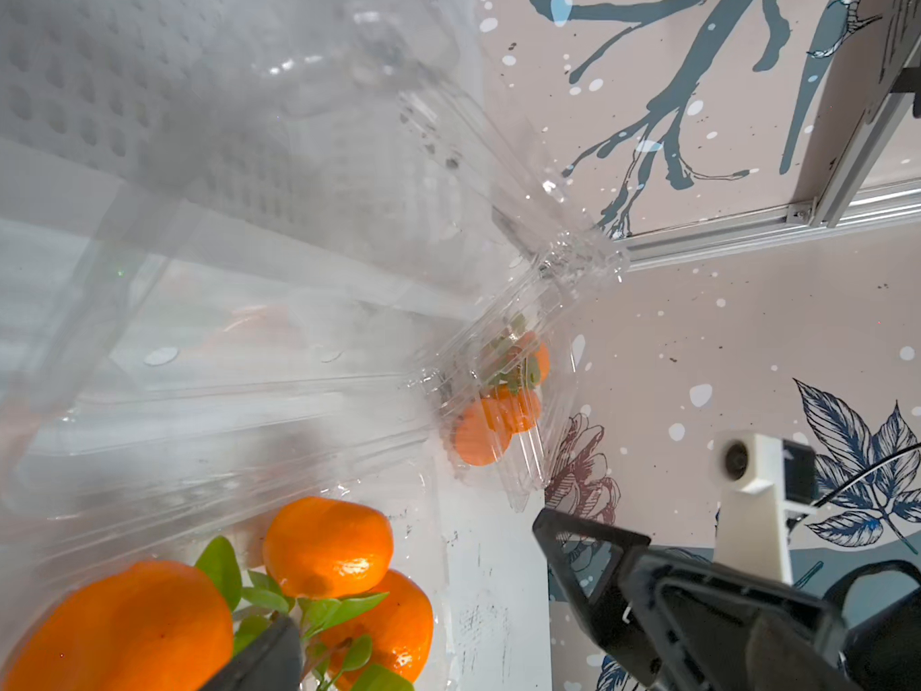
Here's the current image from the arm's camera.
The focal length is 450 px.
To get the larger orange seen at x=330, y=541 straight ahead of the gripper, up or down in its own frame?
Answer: down
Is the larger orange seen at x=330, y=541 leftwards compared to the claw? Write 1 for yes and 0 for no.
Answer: 1
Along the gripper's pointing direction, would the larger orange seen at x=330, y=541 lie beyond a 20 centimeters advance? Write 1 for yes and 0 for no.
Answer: 0
